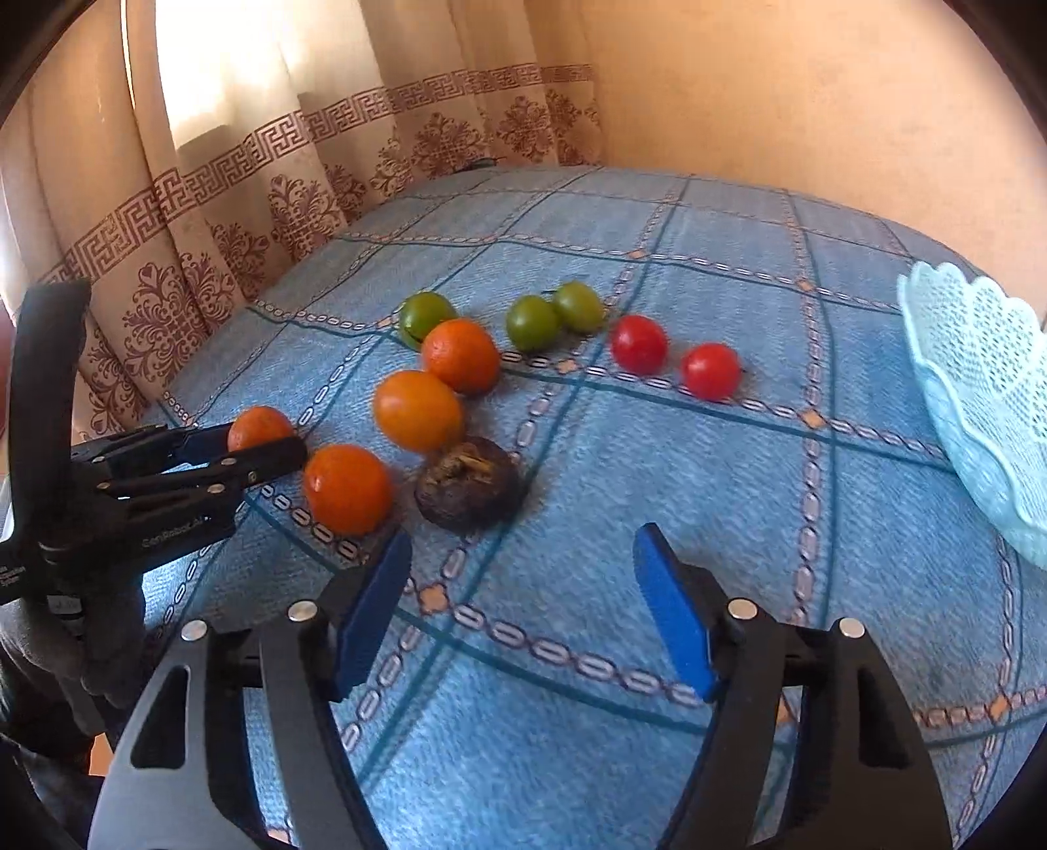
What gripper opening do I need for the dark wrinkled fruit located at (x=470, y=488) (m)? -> ~0.039 meters
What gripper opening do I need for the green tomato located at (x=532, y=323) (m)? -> ~0.027 meters
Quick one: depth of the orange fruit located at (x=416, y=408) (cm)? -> ~16.7 centimeters
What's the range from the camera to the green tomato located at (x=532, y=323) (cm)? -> ~20.0 centimeters
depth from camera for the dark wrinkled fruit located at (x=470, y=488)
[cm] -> ~14.3 centimeters
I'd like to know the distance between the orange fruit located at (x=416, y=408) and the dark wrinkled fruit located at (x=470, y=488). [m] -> ~0.046 meters
